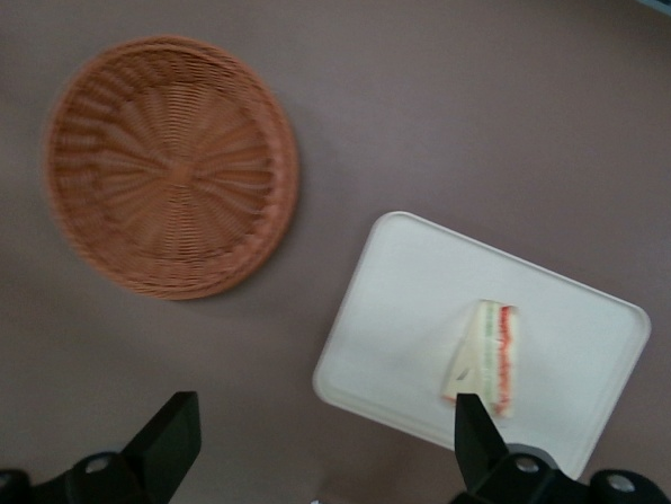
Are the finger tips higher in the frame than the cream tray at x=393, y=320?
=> No.
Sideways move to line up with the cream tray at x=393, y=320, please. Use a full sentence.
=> The TCP must translate sideways to align with the cream tray, by 2.1 in right.
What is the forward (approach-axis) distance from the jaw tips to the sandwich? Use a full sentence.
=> Ignoring sideways offset, the sandwich is ahead of the fingertips along the approach axis by 15.0 in.
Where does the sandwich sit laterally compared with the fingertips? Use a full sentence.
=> The lateral shift required before the jaws line up with the sandwich is 6.9 in right.
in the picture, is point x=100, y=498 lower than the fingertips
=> Yes.
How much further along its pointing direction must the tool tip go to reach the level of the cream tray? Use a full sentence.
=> Moving straight along its axis, the tool tip reaches the level of the cream tray after 15.2 in.
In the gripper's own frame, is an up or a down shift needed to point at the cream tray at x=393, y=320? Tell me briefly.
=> Move the gripper down.
